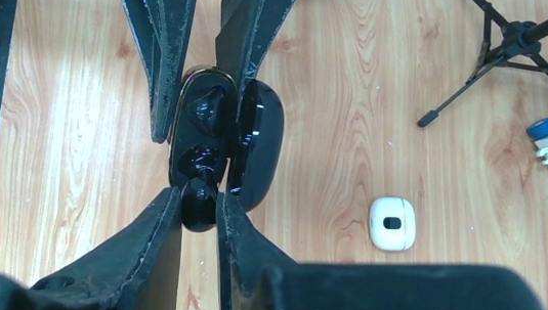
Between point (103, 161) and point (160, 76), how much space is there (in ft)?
0.94

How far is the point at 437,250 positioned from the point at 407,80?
18.9 centimetres

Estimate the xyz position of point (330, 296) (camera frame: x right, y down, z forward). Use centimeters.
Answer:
(0.4, 1.1, 3.4)

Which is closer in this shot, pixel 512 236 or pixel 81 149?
pixel 81 149

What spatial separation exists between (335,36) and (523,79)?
0.767ft

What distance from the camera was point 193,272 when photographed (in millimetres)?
426

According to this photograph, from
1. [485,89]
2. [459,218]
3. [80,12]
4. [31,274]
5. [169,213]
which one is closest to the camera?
[169,213]

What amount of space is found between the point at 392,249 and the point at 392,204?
1.77 inches

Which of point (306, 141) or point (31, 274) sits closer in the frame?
point (31, 274)

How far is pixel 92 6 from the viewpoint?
17.53 inches

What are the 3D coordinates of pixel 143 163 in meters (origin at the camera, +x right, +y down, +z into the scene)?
(-0.132, 0.008, 0.431)

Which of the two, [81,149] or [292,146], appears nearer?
[81,149]

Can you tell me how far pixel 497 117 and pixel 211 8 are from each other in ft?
1.15

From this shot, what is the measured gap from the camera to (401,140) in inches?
19.87

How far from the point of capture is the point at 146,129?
438mm

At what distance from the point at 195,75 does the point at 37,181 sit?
1.049 ft

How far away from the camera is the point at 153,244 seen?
0.313 feet

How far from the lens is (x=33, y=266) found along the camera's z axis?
390 millimetres

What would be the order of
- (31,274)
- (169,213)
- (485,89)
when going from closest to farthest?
(169,213) → (31,274) → (485,89)

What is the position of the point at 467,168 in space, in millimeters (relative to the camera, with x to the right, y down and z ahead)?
(212, 15, 519)

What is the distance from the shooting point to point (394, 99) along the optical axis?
1.679ft

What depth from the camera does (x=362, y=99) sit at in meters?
0.50

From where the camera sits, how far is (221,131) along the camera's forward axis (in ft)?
0.54
